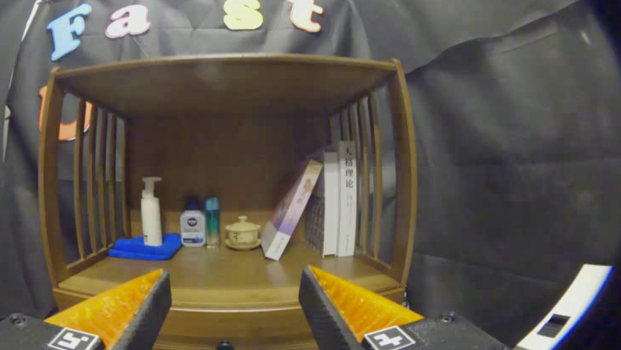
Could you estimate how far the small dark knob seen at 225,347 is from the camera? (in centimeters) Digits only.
30.7
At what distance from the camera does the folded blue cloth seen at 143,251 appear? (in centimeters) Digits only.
46.4
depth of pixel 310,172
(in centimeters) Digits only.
55.1
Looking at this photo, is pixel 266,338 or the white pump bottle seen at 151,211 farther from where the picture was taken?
white pump bottle seen at 151,211
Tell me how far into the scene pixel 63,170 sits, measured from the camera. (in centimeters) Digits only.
73.0
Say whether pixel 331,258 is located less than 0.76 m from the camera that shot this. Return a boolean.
True
